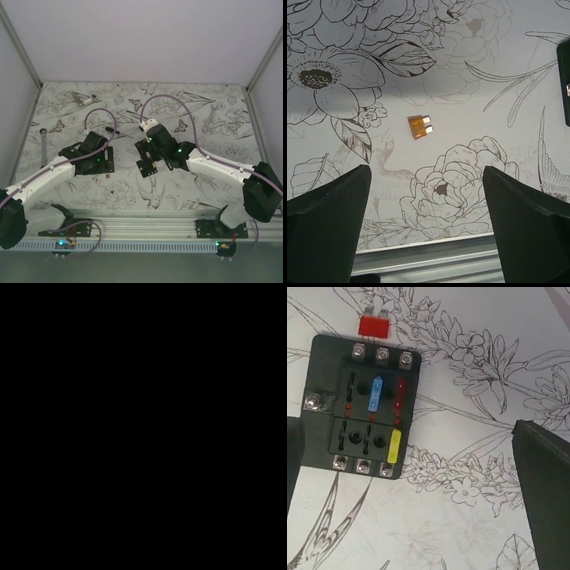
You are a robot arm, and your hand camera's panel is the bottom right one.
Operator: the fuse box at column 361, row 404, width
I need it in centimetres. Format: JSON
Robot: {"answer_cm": 7}
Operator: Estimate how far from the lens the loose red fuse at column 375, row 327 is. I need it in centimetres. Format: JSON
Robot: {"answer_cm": 25}
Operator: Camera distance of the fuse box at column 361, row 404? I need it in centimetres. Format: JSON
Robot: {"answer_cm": 24}
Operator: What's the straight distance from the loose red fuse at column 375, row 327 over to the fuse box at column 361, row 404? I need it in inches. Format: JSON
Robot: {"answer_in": 2}
